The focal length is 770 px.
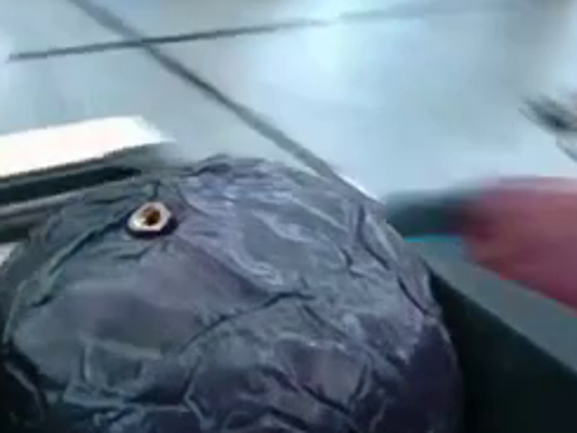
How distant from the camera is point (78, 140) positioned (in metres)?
0.743

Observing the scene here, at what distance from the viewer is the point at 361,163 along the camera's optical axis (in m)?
2.667

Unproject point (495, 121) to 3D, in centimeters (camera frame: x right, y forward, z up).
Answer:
(77.6, 317.4, 37.7)

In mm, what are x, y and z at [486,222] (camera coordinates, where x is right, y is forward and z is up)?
(67, 292, -1)

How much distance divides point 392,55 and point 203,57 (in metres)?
0.914

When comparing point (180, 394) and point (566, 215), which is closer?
point (180, 394)

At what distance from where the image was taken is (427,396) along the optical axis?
86mm

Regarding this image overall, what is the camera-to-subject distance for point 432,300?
95mm

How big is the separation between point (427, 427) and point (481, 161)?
9.391ft

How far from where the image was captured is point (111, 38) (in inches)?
125.31

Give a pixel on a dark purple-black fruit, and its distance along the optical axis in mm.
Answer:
[208,351], 76 mm

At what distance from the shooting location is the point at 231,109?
2812 millimetres

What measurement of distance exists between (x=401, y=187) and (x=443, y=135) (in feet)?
1.602

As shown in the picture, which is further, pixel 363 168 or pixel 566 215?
pixel 363 168

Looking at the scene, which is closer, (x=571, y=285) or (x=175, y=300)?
(x=175, y=300)

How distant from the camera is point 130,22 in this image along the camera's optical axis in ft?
11.036

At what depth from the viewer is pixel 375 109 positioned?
9.985ft

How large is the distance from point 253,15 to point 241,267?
3783mm
